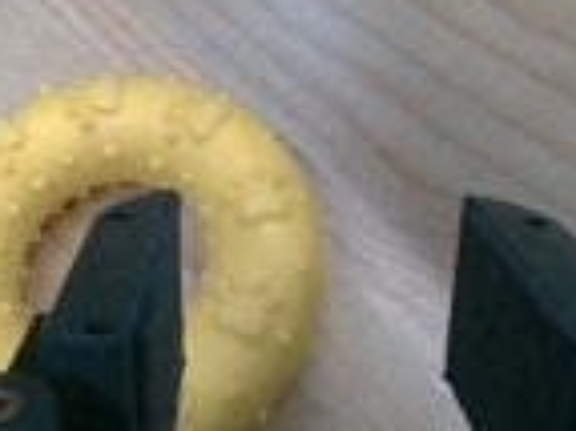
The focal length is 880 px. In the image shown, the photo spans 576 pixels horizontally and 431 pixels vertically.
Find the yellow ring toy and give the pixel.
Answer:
(263, 259)

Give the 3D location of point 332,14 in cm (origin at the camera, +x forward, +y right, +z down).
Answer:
(17.1, 0.8, -3.9)

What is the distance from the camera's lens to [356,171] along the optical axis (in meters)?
0.16

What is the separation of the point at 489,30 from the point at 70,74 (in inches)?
3.17

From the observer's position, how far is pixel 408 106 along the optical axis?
0.529 feet

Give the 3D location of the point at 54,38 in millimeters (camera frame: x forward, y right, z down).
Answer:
(175, -47, -36)

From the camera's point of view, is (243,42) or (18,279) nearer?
(18,279)

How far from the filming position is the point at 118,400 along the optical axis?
0.237ft

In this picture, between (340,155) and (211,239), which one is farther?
(340,155)

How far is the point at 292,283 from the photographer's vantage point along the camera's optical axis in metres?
0.13

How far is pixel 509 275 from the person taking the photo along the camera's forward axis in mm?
88

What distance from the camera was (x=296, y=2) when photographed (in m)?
0.17

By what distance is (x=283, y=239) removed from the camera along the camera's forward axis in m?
0.13

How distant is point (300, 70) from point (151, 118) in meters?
0.04

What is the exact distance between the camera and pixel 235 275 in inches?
5.14

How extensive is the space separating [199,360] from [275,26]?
0.07 m
